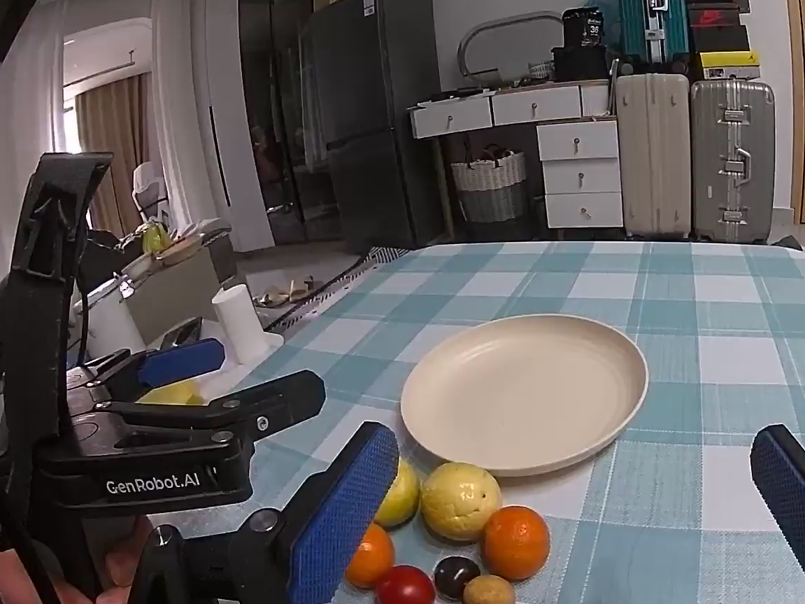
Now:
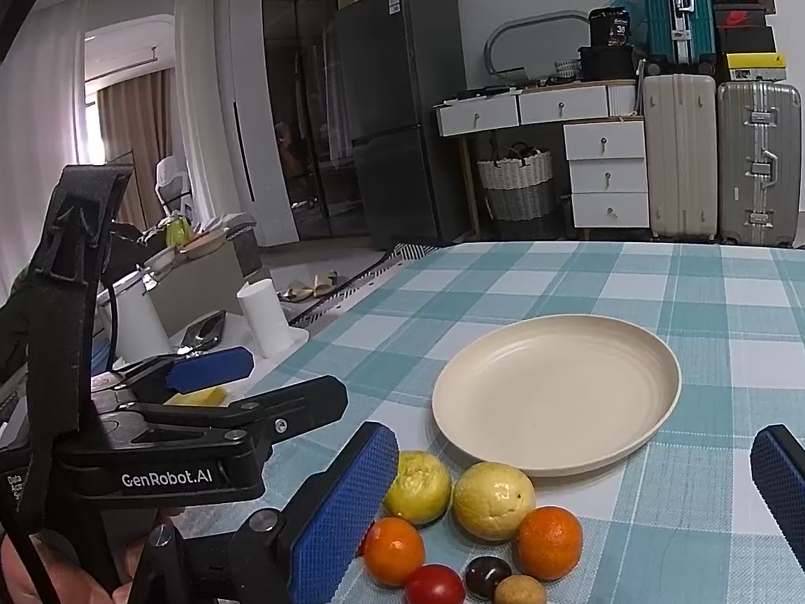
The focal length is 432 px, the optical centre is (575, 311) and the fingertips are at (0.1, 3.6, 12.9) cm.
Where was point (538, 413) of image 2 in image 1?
[505, 413]
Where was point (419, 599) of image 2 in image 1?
[390, 600]
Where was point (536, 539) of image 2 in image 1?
[500, 538]
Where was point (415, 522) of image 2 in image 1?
[384, 524]
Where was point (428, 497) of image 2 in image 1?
[397, 498]
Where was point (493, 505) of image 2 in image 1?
[459, 506]
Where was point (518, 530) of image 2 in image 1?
[483, 530]
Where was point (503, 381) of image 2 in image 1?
[471, 382]
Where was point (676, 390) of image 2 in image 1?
[643, 387]
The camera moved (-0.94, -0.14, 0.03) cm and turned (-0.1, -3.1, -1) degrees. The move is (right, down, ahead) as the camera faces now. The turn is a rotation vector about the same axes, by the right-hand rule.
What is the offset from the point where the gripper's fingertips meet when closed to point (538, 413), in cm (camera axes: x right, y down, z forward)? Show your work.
In image 1: (505, 413)
Lens distortion: too large to triangulate
Depth ≈ 34.8 cm
Right of the camera ≈ -3.0 cm
Down from the camera ≈ 8.4 cm
Offset = (right, down, depth) - fingertips = (-3.0, 8.4, 34.8) - (0.1, 3.6, 12.9) = (-3.1, 4.8, 21.9) cm
Between the fingers? no
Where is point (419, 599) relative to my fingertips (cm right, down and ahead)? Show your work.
In image 1: (390, 600)
Lens distortion: too large to triangulate
Depth ≈ 18.3 cm
Right of the camera ≈ -8.4 cm
Down from the camera ≈ 15.5 cm
Offset = (right, down, depth) - fingertips = (-8.4, 15.5, 18.3) - (0.1, 3.6, 12.9) = (-8.5, 11.9, 5.4) cm
Between the fingers? no
